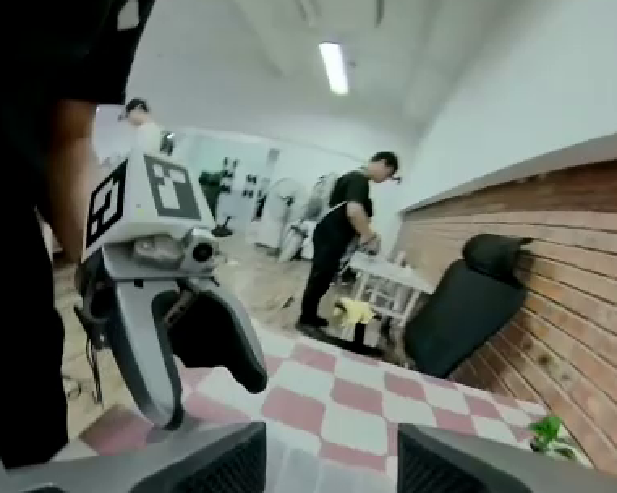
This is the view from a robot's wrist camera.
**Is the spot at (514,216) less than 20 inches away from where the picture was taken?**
No

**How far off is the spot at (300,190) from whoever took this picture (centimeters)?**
Approximately 436 centimeters

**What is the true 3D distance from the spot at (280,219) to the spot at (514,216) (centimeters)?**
Approximately 384 centimeters

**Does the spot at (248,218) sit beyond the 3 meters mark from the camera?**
Yes

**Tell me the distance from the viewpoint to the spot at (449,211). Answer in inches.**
Approximately 71 inches

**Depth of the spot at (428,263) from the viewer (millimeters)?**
Approximately 1877 millimeters

